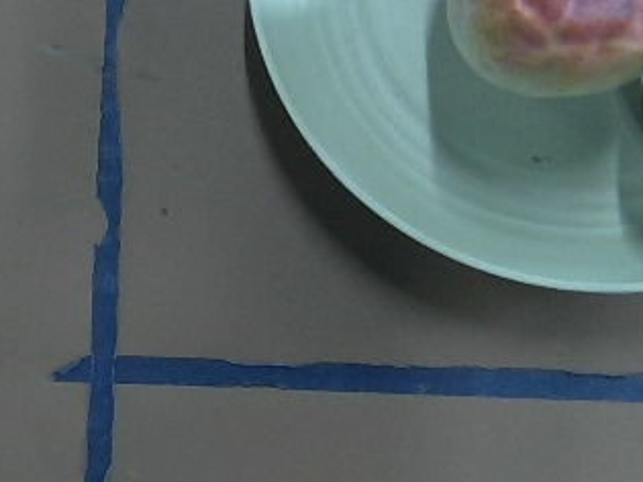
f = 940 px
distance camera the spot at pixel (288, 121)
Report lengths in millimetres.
Around 344 millimetres

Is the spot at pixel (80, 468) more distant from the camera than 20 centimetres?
Yes

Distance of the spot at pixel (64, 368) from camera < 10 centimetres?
No

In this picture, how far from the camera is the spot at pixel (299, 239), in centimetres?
Around 34.0 centimetres

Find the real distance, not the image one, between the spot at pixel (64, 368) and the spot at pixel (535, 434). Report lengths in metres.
Around 0.168 metres

